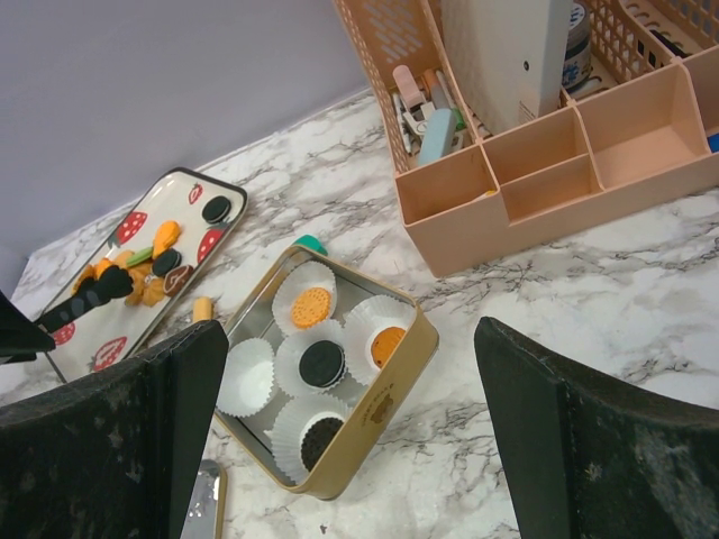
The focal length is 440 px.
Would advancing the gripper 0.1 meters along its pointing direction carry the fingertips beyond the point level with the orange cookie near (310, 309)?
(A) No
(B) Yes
A

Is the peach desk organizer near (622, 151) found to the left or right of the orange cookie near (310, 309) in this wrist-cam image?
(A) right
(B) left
A

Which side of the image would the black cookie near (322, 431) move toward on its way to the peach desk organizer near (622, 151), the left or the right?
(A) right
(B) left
A

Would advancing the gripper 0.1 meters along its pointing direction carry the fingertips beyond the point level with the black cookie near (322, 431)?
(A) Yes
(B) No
A

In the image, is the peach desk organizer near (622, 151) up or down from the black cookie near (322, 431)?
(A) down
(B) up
B

